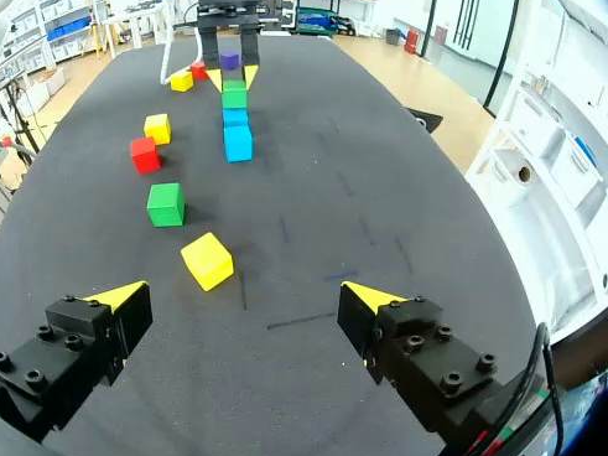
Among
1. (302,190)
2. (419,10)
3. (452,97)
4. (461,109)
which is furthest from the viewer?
(419,10)

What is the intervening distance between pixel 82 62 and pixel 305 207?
469.4cm

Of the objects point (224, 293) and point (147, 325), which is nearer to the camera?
point (147, 325)

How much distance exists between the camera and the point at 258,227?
248 mm

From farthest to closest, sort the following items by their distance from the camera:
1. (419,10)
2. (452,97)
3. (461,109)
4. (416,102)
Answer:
(419,10), (452,97), (461,109), (416,102)

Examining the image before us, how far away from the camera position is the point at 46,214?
202 mm

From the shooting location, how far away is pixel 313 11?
300.8 cm

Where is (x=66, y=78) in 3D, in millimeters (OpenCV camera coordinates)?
(-3175, -1984, 1994)

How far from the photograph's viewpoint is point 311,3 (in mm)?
3048

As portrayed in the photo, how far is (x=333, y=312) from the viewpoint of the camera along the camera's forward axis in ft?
0.691

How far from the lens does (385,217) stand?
0.278 meters

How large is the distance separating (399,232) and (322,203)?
0.089m

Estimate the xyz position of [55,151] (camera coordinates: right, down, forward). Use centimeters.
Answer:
(-38.8, -11.0, 26.0)

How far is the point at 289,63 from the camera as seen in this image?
0.500 meters

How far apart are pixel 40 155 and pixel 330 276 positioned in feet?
1.549

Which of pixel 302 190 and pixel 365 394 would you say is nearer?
pixel 365 394

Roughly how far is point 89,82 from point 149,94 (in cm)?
297.8

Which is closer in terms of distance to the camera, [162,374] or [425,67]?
[162,374]

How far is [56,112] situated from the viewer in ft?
5.037

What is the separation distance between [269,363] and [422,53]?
4800mm

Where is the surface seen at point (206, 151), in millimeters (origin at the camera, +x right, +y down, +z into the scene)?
(-121, -94, 300)

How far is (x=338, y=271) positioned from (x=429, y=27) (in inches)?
186.06

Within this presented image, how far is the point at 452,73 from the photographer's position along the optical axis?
2.993 m
